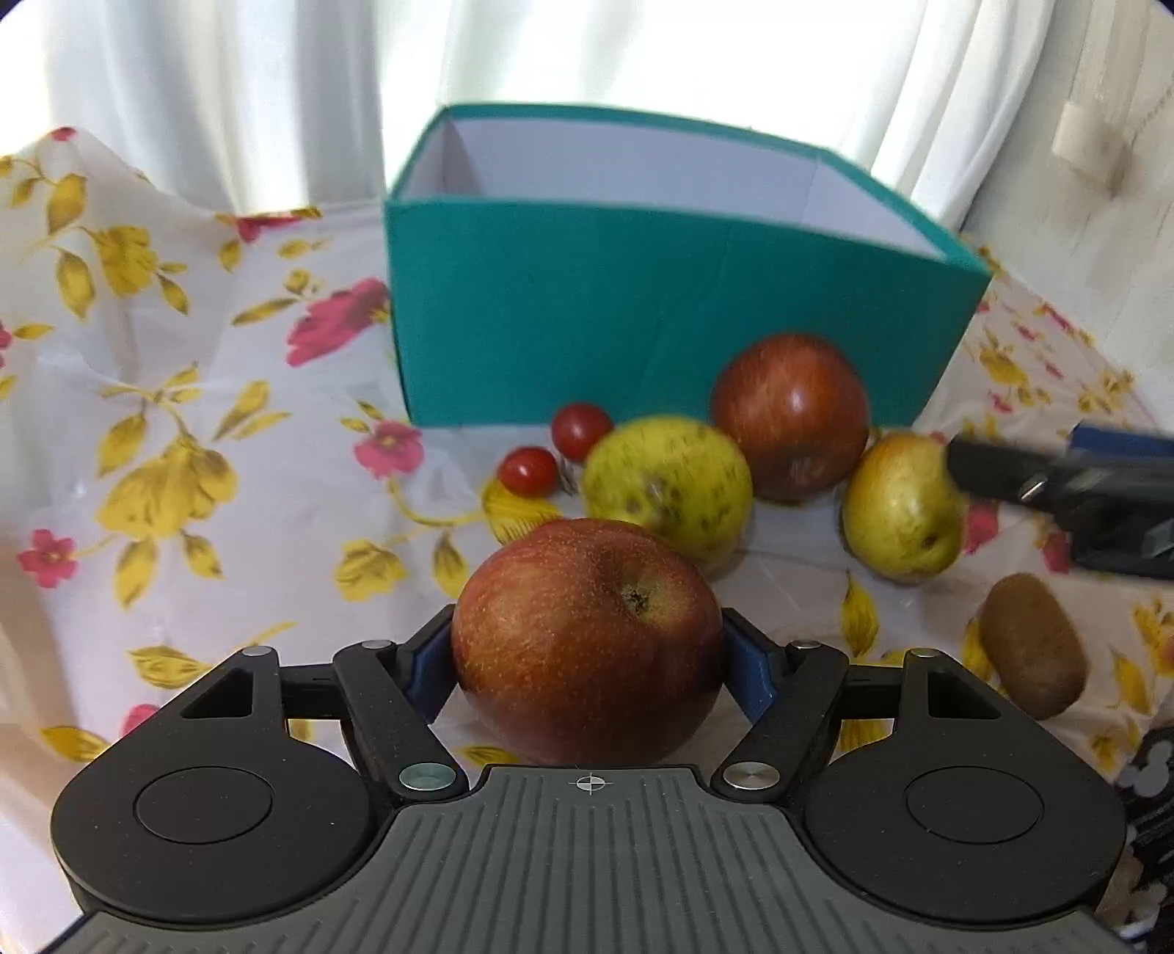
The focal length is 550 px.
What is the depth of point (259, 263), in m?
0.34
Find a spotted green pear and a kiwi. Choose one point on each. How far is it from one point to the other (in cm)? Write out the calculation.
Spotted green pear: pixel (668, 485), depth ≈ 16.7 cm
Kiwi: pixel (1032, 665), depth ≈ 16.2 cm
Gap in the image plane ≈ 17.6 cm
Depth gap = 16.7 − 16.2 = 0.5 cm
Total distance = √(gap in the image plane² + depth gap²) = √(17.6² + 0.5²) = 17.6 cm
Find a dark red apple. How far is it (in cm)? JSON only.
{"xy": [793, 415], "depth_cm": 20.1}
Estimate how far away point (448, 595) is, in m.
0.19
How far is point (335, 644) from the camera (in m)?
0.17
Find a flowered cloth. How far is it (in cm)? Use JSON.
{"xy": [184, 412], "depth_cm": 23.2}
